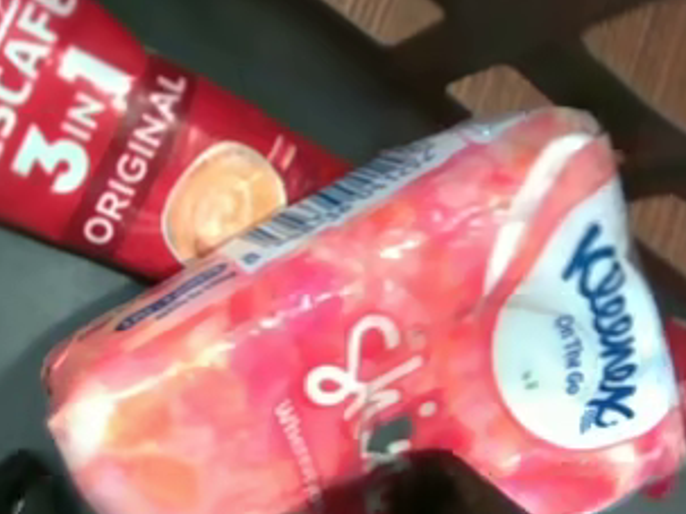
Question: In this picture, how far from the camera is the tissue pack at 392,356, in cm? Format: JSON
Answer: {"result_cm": 8.4}

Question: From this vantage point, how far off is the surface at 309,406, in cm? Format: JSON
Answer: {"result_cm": 8.0}

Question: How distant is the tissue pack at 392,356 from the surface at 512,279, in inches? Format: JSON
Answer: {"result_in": 0.7}

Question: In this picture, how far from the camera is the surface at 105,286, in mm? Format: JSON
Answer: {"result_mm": 101}

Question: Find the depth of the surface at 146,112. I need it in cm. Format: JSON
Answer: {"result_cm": 9.1}

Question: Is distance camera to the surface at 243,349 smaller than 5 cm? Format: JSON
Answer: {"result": false}

